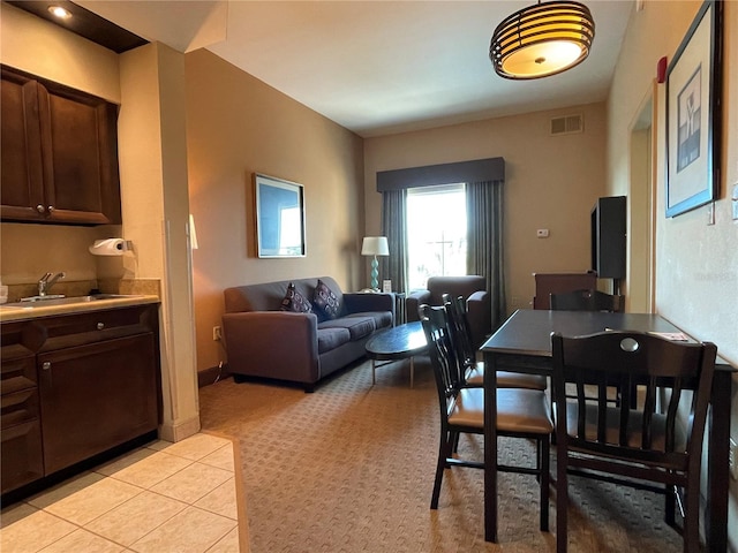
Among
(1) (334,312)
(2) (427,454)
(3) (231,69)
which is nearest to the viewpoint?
(2) (427,454)

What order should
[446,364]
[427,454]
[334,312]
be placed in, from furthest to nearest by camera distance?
[334,312] → [427,454] → [446,364]

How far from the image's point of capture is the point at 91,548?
159cm

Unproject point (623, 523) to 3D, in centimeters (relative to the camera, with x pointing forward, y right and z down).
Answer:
(164, 105, 102)

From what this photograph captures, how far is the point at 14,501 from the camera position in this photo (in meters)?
1.89

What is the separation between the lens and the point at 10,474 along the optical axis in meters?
1.82

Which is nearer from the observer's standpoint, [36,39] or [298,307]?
[36,39]

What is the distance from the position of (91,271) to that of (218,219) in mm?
1272

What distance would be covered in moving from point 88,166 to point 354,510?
97.6 inches

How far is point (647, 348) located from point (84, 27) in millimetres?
3159

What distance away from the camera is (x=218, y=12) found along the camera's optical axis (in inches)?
88.1

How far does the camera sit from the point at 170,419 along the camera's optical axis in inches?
99.2

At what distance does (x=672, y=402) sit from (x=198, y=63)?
13.2 ft

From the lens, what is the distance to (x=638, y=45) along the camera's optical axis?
2.93m

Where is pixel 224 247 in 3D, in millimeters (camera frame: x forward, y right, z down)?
(3795, -1382, -281)

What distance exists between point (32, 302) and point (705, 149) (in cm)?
331

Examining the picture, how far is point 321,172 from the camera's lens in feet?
17.2

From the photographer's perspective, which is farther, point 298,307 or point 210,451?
point 298,307

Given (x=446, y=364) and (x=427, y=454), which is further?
(x=427, y=454)

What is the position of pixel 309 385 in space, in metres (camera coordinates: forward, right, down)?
(3.30, -0.49, 0.91)

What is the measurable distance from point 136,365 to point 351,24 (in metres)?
2.98

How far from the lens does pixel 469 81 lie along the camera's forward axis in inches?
170

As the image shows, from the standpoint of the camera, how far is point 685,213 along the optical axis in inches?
72.0
